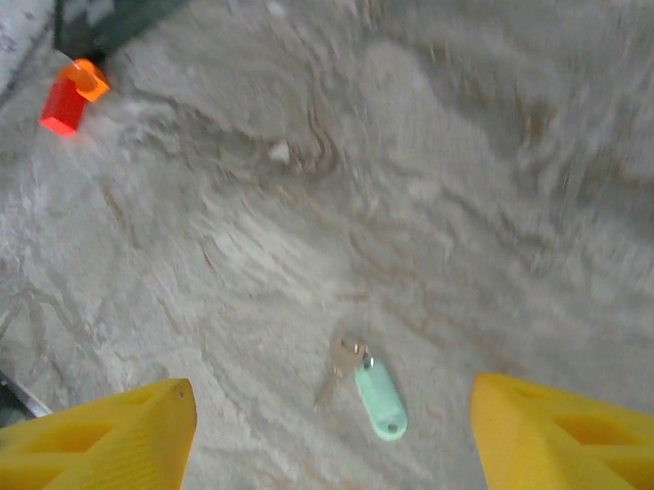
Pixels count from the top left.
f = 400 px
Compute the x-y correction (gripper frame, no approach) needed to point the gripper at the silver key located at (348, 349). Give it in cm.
The sideways and vertical offset from the gripper's axis to the silver key located at (348, 349) is 1.3 centimeters to the right and 10.5 centimeters down.
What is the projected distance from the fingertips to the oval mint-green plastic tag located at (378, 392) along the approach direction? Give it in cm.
That'd be 11.7 centimeters.
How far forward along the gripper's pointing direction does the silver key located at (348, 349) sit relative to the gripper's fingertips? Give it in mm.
143 millimeters or so.
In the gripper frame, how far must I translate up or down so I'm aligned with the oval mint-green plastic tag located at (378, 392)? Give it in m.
The up/down move of the end effector in its own frame that lines it up with the oval mint-green plastic tag located at (378, 392) is 0.118 meters down.
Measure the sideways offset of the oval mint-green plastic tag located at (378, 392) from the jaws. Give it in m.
0.031 meters to the right, roughly.
